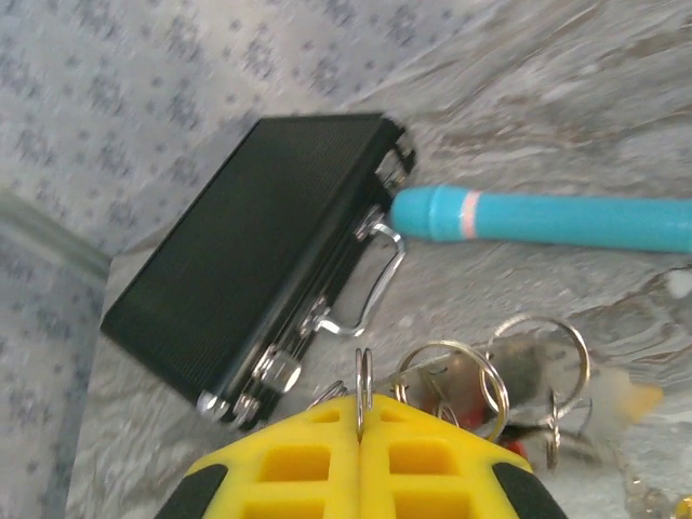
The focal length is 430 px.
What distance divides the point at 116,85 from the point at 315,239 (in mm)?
351

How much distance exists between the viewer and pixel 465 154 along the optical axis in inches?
15.81

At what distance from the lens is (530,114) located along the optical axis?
392 millimetres

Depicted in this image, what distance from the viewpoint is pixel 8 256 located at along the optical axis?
0.522m

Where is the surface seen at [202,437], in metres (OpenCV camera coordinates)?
(-0.126, 0.150, 0.356)

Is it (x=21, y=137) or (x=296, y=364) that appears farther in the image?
(x=21, y=137)

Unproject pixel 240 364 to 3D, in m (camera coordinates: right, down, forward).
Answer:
(-0.078, 0.074, 0.299)

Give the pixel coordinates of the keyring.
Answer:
(455, 377)

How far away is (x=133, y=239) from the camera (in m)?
0.636

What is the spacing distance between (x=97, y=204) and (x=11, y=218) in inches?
3.91

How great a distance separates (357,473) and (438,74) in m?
0.514

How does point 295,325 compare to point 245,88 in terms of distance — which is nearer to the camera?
point 295,325

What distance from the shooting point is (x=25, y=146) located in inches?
20.19

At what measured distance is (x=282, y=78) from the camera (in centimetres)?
54.0

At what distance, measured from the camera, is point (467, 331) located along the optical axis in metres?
0.300

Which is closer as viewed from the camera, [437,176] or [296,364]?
[296,364]

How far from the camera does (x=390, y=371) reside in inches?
12.20

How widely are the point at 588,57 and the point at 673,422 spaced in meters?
0.334
